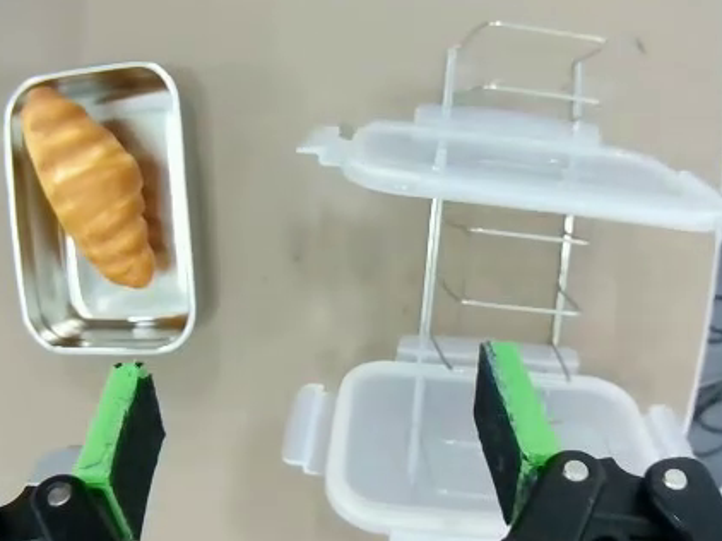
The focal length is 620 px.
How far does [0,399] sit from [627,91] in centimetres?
54.6

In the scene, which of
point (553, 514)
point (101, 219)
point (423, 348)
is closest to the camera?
point (553, 514)

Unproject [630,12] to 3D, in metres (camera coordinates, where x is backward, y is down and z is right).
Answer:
(-0.395, -0.184, 0.197)

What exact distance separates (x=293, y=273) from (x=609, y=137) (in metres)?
0.240

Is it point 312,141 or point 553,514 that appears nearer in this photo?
point 553,514

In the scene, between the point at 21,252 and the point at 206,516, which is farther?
the point at 206,516

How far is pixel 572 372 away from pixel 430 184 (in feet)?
0.732

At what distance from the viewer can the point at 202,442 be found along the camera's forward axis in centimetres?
43.9

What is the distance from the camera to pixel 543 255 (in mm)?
415

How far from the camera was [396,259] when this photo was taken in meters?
0.419

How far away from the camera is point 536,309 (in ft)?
1.366

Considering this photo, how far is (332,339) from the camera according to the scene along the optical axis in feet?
1.397

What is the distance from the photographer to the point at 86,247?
384mm

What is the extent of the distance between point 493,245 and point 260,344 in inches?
6.86

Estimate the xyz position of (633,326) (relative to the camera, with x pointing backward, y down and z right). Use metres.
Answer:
(-0.417, 0.041, 0.196)

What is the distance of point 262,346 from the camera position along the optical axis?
0.429 metres

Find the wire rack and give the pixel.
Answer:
[512, 47]

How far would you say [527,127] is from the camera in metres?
0.405
